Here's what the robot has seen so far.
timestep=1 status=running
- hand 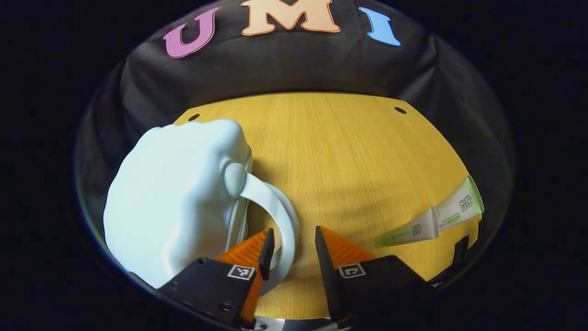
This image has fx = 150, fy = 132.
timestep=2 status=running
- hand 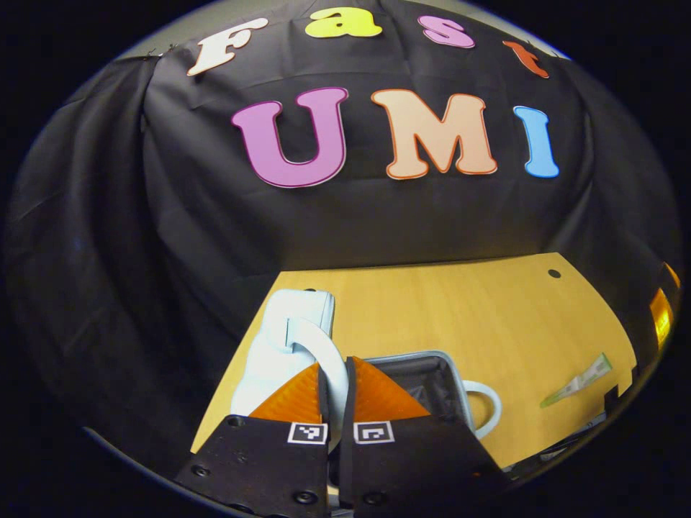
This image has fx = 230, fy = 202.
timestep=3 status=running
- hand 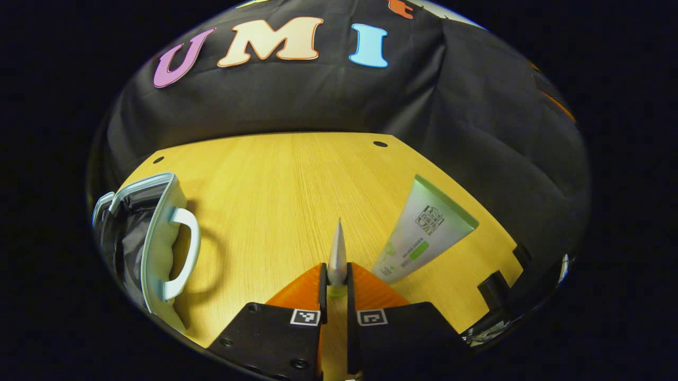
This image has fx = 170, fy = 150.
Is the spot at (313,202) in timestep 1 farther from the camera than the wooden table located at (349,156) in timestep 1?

no

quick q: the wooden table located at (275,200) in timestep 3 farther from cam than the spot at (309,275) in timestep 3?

yes

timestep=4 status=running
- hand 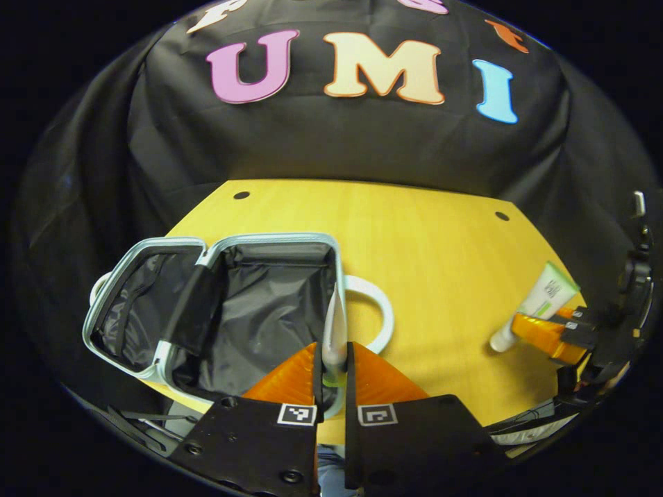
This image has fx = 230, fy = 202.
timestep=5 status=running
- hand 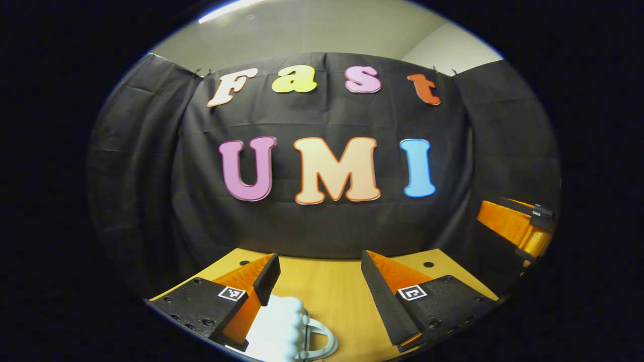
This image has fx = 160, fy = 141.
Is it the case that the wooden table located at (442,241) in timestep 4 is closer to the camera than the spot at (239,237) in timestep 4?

no

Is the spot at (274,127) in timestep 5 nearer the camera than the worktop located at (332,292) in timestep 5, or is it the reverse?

worktop located at (332,292) in timestep 5

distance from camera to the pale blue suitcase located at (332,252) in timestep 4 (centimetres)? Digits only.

35.7

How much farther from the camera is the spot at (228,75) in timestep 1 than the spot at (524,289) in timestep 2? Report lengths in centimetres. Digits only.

15.3

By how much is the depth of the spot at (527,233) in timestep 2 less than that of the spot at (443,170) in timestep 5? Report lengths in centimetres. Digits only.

25.7

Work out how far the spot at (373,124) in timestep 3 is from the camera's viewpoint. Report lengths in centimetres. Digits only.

64.0

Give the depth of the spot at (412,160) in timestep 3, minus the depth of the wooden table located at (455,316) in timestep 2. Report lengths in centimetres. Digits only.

23.3

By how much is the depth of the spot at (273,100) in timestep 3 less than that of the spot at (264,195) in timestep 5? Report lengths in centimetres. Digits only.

22.9

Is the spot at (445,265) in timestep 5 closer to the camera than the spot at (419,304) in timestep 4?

no

